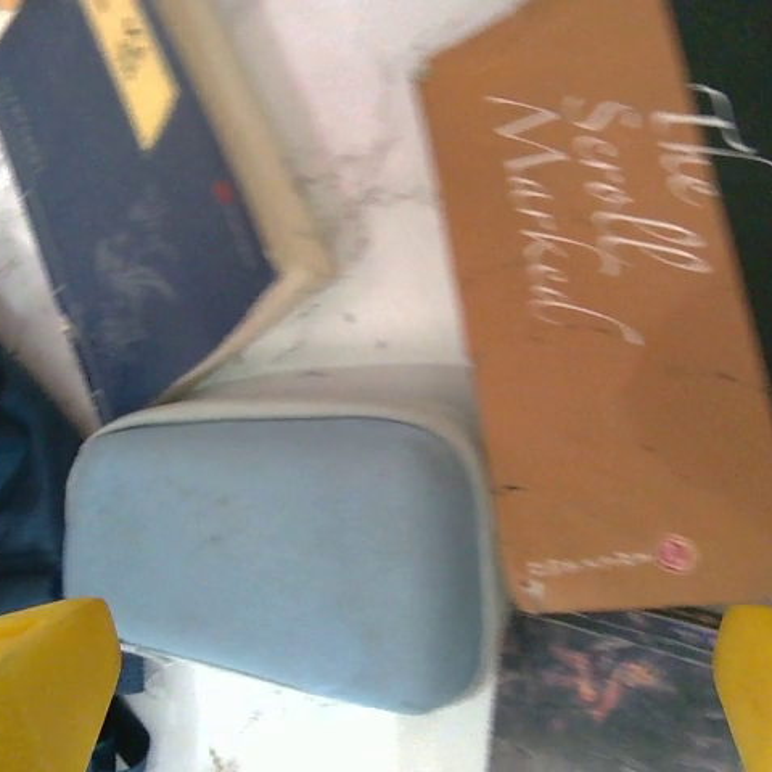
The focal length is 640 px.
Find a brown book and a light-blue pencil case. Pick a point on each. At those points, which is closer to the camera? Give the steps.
Brown book: pixel (623, 322), depth ≈ 14.3 cm
Light-blue pencil case: pixel (277, 549), depth ≈ 17.5 cm
Compare the depths: 14.3 < 17.5
Closer to the camera: brown book
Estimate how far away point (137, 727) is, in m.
0.28
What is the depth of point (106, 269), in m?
0.25
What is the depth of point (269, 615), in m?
0.18
